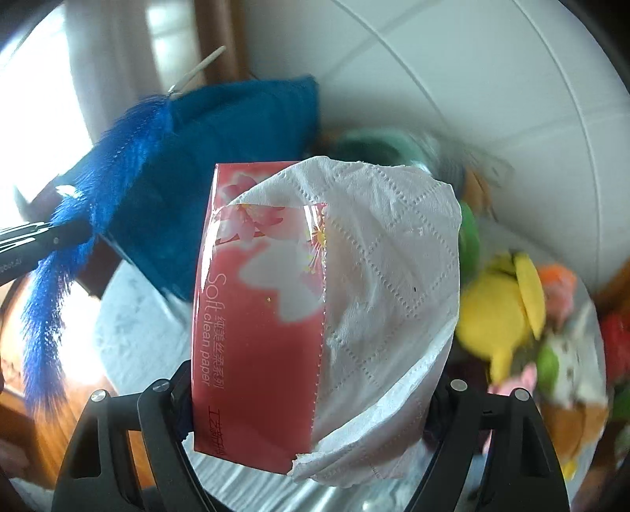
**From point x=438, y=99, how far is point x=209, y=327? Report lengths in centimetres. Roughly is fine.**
I get 72 cm.

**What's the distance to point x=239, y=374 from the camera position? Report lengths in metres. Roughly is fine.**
0.07 m or so.

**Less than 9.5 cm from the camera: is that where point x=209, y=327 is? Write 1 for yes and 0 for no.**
1

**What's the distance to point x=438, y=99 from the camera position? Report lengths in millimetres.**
Maybe 464 mm.

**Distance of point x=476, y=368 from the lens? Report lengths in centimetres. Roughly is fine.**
Maybe 31 cm.

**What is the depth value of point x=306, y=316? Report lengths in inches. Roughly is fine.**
Close to 3 in.

